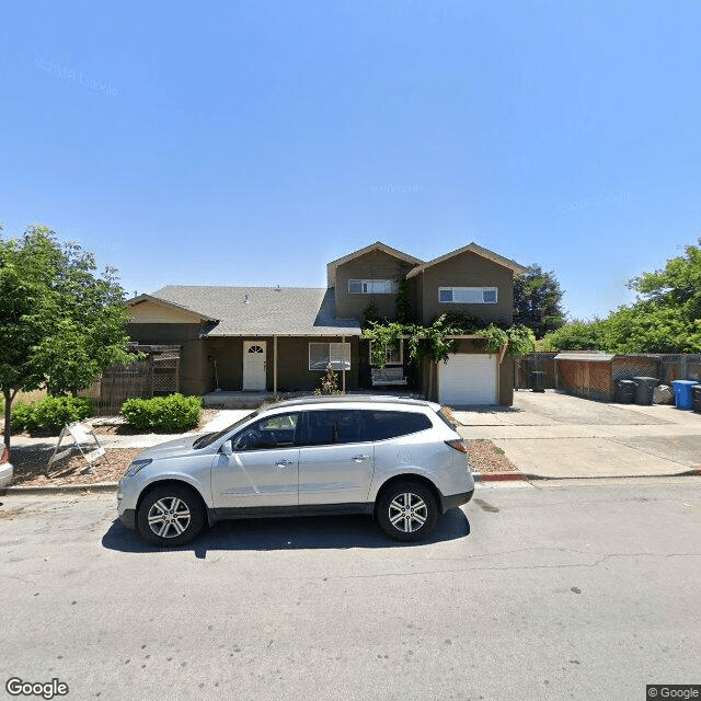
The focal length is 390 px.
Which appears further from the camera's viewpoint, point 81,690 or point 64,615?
point 64,615

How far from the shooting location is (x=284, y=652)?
9.60 ft

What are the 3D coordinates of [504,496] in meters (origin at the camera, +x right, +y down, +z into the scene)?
(2.50, 2.37, 6.28)

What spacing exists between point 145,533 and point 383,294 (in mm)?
14745

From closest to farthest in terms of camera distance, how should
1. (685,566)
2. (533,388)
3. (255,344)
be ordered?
(685,566)
(255,344)
(533,388)

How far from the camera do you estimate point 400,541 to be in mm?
4688

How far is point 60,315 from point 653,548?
36.4ft

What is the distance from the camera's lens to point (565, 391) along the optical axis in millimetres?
20422

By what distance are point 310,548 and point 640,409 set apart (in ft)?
51.1

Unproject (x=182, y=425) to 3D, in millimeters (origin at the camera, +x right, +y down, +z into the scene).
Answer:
(-4719, 2106, 10859)

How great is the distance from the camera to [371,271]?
17938 mm

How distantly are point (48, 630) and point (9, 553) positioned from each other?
202 centimetres

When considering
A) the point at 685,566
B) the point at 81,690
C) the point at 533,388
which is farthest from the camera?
the point at 533,388

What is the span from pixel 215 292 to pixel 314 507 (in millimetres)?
18495

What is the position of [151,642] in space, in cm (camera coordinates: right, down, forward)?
(-157, 230, 305)

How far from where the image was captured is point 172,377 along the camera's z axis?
598 inches

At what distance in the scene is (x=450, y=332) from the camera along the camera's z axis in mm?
15219

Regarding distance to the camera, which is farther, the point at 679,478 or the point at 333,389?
the point at 333,389

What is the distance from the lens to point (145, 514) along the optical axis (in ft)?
15.2

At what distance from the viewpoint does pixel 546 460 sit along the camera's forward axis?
8062 millimetres

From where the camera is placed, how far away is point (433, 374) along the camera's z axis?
15.9 meters

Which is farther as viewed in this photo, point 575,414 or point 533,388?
point 533,388

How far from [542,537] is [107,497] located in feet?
21.8
